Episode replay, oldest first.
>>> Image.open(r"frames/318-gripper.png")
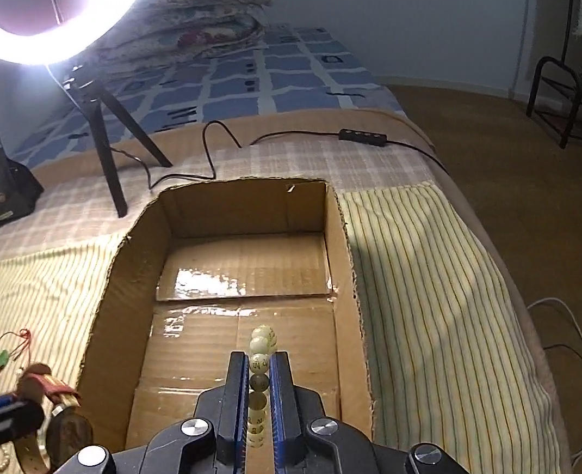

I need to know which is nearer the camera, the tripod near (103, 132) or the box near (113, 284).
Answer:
the box
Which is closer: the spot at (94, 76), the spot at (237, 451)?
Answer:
the spot at (237, 451)
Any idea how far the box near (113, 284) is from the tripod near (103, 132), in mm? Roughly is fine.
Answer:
~233 millimetres
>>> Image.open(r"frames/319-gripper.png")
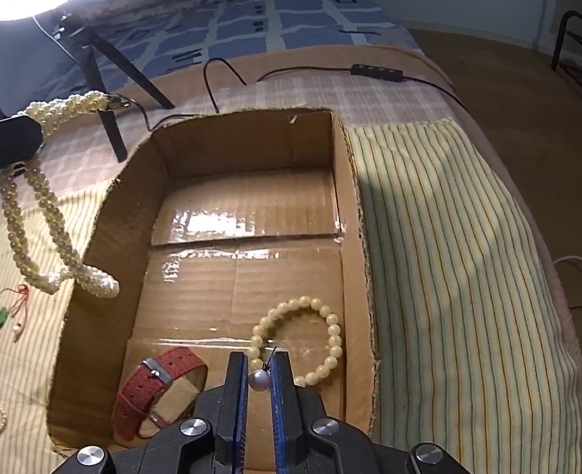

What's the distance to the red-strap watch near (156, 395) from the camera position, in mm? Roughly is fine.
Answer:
~140 millimetres
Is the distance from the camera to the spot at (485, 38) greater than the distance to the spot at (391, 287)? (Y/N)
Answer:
Y
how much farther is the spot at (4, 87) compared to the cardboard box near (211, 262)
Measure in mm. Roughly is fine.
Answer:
~365 millimetres
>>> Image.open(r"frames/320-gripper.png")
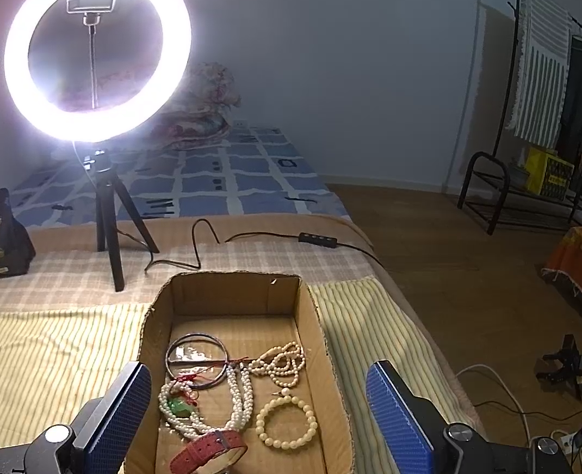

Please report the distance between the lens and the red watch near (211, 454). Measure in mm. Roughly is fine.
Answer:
~198 millimetres
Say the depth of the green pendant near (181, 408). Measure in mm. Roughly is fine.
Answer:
~279 millimetres
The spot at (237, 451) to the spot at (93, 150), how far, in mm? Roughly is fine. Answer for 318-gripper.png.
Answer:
~624 millimetres
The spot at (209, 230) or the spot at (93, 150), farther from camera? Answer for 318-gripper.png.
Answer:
the spot at (93, 150)
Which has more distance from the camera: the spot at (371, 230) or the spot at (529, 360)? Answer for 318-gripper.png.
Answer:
the spot at (371, 230)
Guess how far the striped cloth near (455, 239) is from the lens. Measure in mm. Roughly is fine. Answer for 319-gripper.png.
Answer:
~239 millimetres
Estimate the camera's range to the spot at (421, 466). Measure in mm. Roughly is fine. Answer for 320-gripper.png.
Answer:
~65 millimetres
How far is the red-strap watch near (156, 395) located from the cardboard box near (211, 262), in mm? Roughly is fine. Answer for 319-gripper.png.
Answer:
~123 millimetres
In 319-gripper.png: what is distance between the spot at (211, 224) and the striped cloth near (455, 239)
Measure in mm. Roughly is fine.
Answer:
~194 millimetres
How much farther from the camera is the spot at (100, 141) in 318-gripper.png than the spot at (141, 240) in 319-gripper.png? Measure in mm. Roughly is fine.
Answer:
102 millimetres
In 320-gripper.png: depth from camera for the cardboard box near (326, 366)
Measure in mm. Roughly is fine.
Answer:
~295 millimetres
